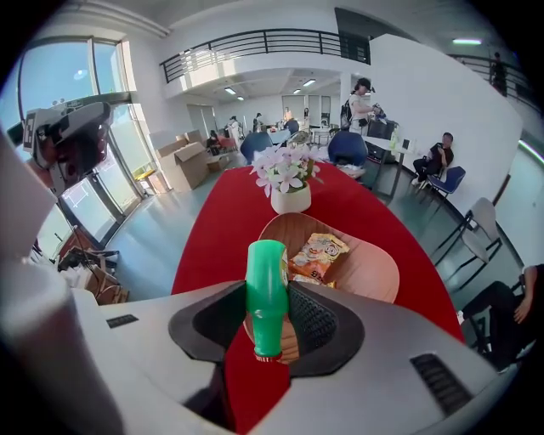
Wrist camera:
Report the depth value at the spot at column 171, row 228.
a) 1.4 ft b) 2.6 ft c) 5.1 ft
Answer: c
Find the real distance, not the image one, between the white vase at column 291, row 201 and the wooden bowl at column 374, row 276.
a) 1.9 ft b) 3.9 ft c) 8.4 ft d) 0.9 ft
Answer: d
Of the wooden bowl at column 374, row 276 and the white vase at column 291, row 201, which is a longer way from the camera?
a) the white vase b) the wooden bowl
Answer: a
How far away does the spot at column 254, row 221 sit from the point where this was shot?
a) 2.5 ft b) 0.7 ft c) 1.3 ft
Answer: c
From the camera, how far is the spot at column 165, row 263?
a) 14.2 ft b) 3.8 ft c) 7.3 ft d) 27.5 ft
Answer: b
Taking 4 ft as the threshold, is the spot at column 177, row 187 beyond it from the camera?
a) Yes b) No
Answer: a
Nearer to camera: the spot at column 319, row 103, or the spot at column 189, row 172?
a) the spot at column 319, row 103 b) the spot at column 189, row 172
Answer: b
